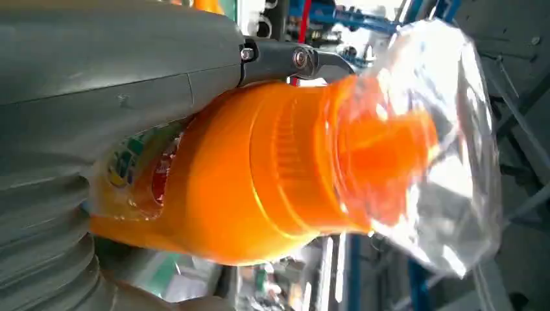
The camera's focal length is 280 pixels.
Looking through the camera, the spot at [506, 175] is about 2.61 m away.
